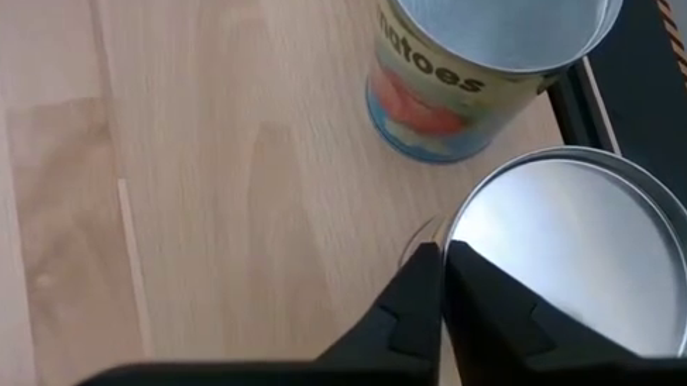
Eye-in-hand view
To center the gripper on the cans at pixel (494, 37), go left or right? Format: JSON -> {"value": "right"}
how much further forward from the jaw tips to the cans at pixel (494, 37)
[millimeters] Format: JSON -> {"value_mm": 33}
